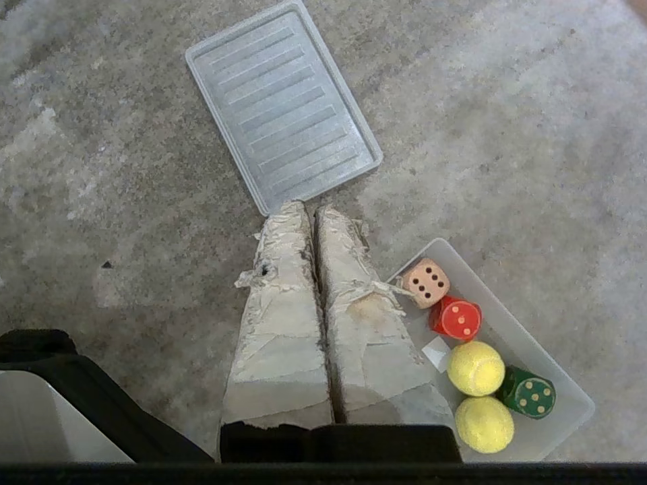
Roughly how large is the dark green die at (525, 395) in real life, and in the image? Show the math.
Physical size: about 4.8 cm
Edge pixels: (519, 412), (535, 374)
Size in pixels = sqrt((535 - 519)^2 + (412 - 374)^2) = 41 px
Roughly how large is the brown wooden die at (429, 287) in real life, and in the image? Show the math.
Physical size: about 5.1 cm
Edge pixels: (413, 266), (439, 300)
Size in pixels = sqrt((439 - 413)^2 + (300 - 266)^2) = 43 px
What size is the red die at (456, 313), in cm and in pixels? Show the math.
Physical size: about 4.7 cm
Edge pixels: (449, 336), (462, 299)
Size in pixels = sqrt((462 - 449)^2 + (336 - 299)^2) = 39 px
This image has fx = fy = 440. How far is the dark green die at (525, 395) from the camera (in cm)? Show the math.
Depth = focal length * physical size / size in pixels = 440 * 4.8 / 41 = 51.5 cm
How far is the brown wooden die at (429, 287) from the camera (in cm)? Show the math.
Depth = focal length * physical size / size in pixels = 440 * 5.1 / 43 = 52.2 cm
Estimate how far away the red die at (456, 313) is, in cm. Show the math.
Depth = focal length * physical size / size in pixels = 440 * 4.7 / 39 = 53.0 cm
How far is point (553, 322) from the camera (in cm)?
56.0
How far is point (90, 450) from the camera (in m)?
0.347
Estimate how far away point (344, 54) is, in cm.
60.1
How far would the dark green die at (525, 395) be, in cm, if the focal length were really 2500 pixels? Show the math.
Depth = focal length * physical size / size in pixels = 2500 * 4.8 / 41 = 292.7 cm
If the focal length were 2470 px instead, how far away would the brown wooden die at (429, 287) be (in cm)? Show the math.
Depth = focal length * physical size / size in pixels = 2470 * 5.1 / 43 = 293.0 cm
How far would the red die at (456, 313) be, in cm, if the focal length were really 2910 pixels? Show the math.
Depth = focal length * physical size / size in pixels = 2910 * 4.7 / 39 = 350.7 cm
